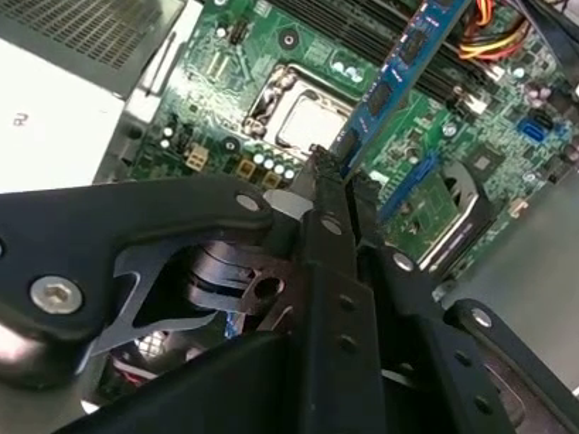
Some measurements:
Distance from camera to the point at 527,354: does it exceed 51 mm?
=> yep
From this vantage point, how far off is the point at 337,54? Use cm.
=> 32.2 cm
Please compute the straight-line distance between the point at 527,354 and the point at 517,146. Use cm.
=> 26.9 cm
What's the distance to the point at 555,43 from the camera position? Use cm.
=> 24.5 cm
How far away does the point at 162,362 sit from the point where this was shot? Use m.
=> 0.268 m
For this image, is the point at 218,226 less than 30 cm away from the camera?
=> yep
